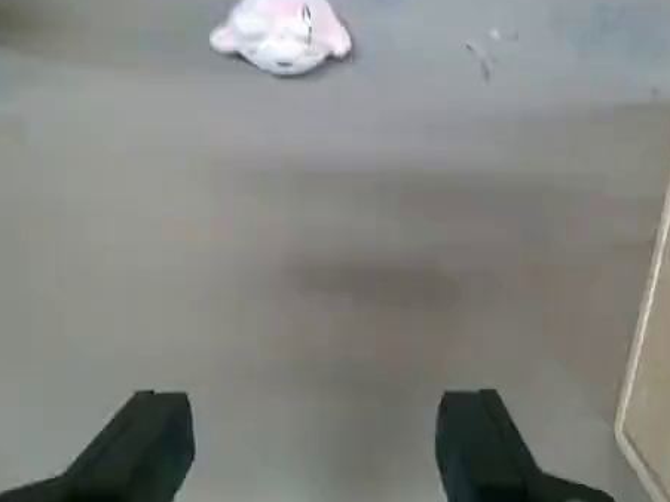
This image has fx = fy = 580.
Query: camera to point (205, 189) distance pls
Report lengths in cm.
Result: Point (205, 189) sits about 53.4 cm away.
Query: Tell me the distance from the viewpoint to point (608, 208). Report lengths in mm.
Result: Its depth is about 513 mm.
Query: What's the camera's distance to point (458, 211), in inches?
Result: I'd say 20.6 in.
